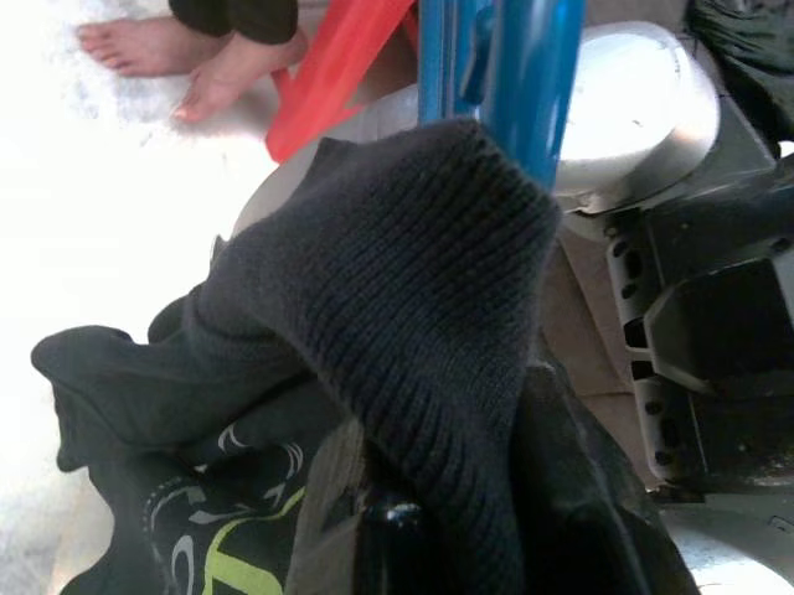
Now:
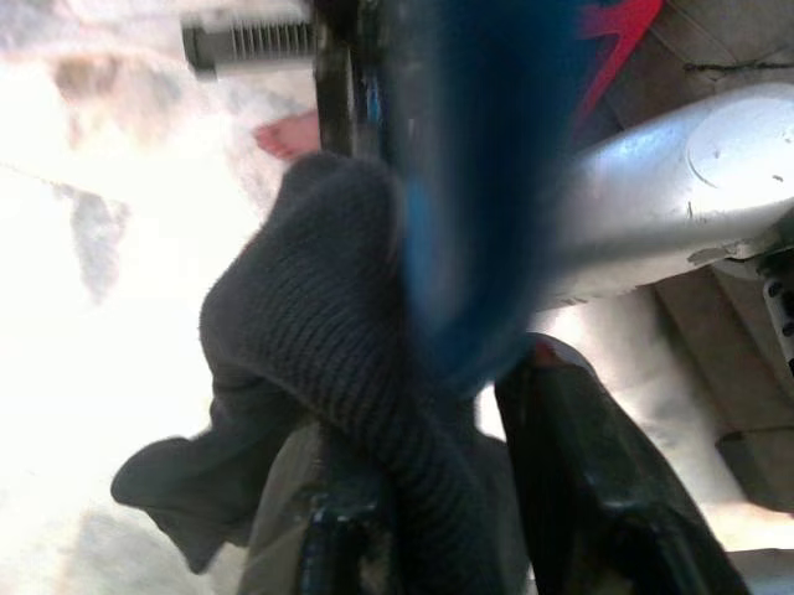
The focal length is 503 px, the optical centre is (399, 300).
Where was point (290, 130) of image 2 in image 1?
[126, 36]
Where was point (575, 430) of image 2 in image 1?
on the gripper
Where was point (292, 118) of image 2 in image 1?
[129, 21]
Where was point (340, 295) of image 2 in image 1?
moved
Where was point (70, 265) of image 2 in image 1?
out of view
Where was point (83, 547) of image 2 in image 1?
out of view
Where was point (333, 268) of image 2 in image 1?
moved
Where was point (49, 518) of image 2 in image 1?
out of view
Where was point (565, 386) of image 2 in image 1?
on the gripper
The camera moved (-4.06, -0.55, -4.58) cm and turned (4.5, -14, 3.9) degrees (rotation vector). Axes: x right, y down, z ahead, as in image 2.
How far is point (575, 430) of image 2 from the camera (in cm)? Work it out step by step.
Same point in image 1: it moves with the camera, so can't triangulate
Estimated depth: about 6.5 cm
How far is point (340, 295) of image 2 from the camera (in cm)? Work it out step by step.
Same point in image 1: it moved, so can't triangulate
Estimated depth: about 6.7 cm
